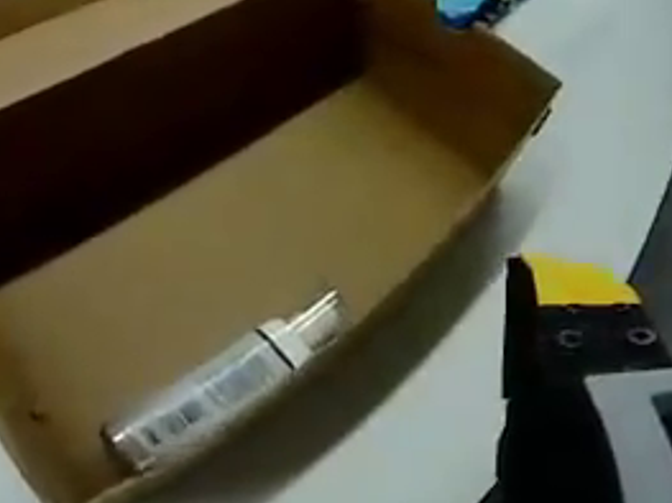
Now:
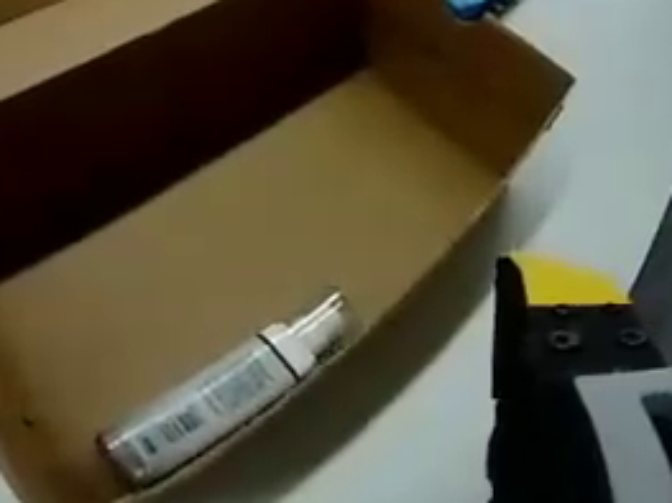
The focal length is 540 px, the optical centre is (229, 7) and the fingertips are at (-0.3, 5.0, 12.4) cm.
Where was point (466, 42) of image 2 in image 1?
[457, 50]
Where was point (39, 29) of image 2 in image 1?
[44, 39]
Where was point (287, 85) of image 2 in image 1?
[284, 91]
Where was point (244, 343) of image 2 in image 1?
[244, 338]
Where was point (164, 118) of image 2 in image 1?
[166, 124]
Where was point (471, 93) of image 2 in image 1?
[461, 99]
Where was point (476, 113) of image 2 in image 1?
[466, 118]
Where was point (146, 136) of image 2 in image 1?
[149, 141]
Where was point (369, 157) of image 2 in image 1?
[363, 161]
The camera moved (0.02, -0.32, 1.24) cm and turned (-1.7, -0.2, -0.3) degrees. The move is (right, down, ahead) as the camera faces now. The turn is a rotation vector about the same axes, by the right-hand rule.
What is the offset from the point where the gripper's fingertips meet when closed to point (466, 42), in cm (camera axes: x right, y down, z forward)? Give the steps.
Match in image 1: (457, 50)
Lens distortion: too large to triangulate
Depth ≈ 28.1 cm
Right of the camera ≈ 13.2 cm
Down from the camera ≈ 1.9 cm
Offset = (right, down, depth) − fingertips = (13.2, 1.9, 28.1) − (-0.3, 5.0, 12.4) = (13.5, -3.1, 15.7) cm
If I closed now, would that point be between the fingertips? no
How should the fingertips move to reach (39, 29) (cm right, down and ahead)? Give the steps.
Match in image 1: (44, 39)
Lens distortion: small
Corrected for the turn = (44, 39) rotated by (1.7, 0.2, 0.3) degrees = (46, 22)
Parallax in x = 46 − 39 = 7 px, too small to triangulate
Depth ≈ 30.3 cm
Right of the camera ≈ -11.2 cm
Down from the camera ≈ 1.3 cm
Offset = (right, down, depth) − fingertips = (-11.2, 1.3, 30.3) − (-0.3, 5.0, 12.4) = (-10.9, -3.7, 17.9) cm
If I closed now, would that point be between the fingertips? no
